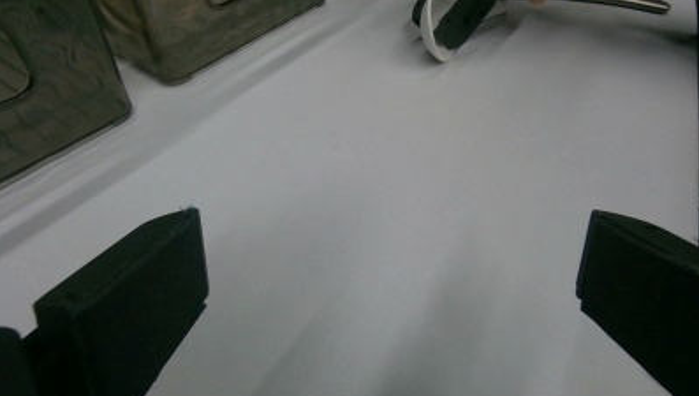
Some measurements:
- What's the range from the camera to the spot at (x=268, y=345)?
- Approximately 13.2 centimetres
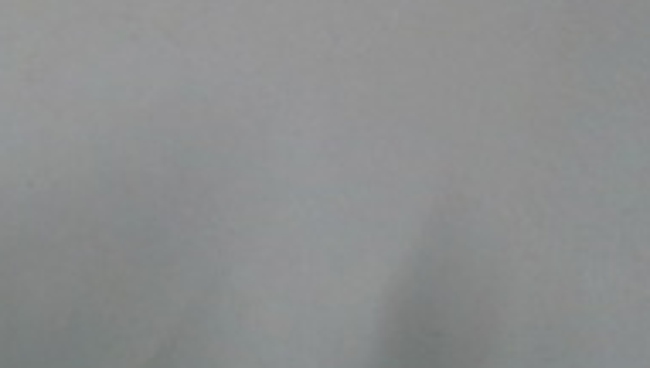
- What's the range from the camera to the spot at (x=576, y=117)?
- Approximately 20.3 centimetres
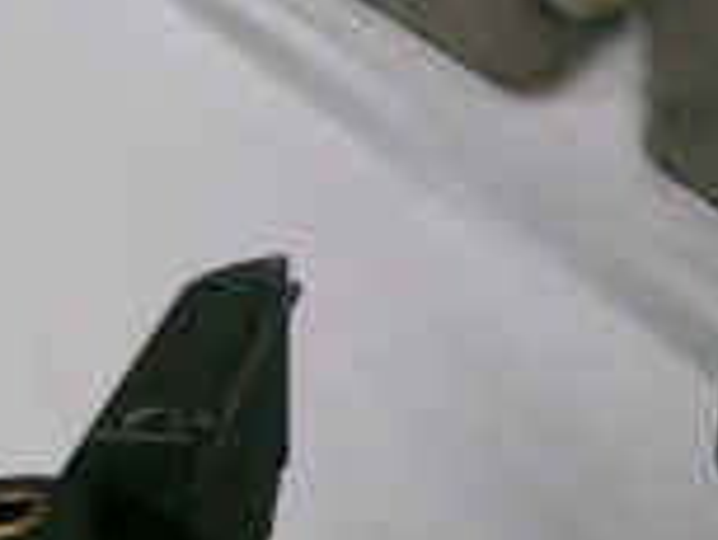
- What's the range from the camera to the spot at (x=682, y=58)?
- Approximately 18.3 centimetres
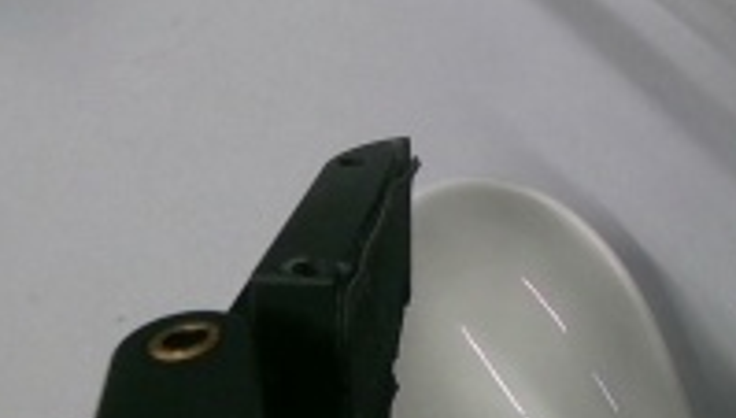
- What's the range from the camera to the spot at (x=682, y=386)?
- Approximately 11.2 centimetres
